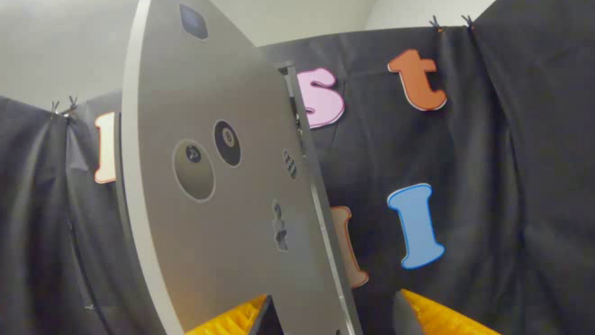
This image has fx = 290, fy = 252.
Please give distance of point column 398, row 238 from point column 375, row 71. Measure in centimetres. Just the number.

40.6

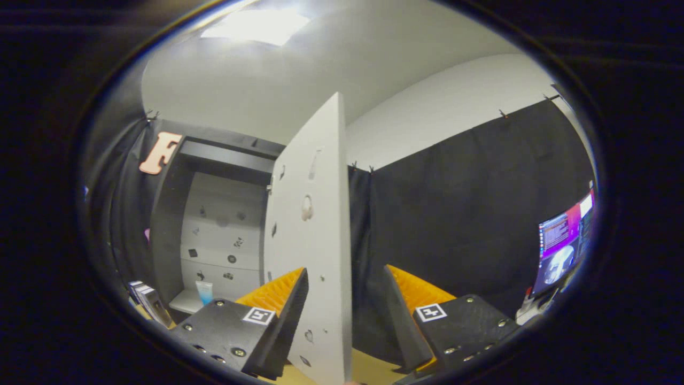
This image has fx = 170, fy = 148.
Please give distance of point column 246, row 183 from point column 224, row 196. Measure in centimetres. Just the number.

13.7

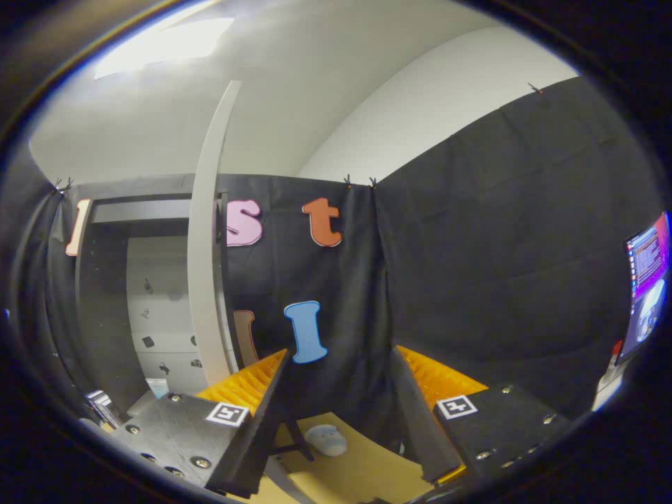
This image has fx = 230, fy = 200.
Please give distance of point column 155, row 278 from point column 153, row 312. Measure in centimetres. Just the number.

13.4

